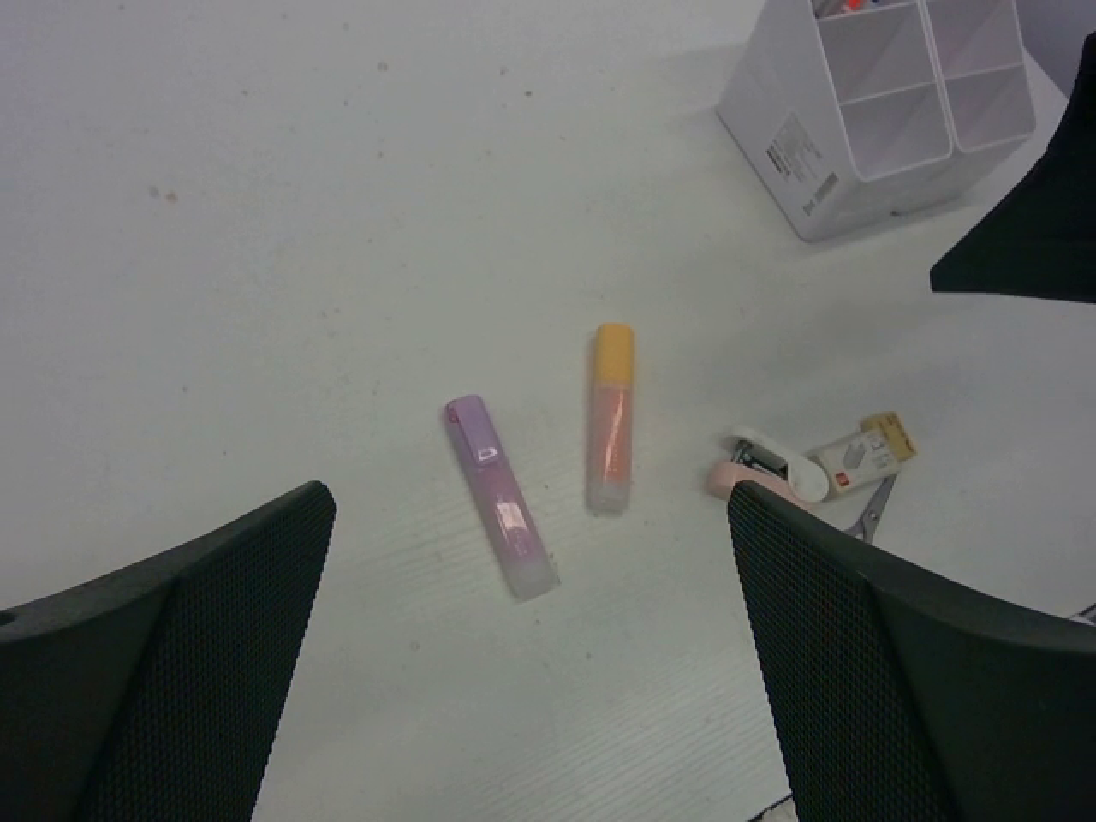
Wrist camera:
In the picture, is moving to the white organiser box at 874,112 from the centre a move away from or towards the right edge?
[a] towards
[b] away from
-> [a]
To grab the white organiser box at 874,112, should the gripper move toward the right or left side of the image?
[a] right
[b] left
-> [a]
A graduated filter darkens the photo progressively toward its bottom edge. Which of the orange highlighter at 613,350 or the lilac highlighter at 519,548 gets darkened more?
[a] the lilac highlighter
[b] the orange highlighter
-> [a]
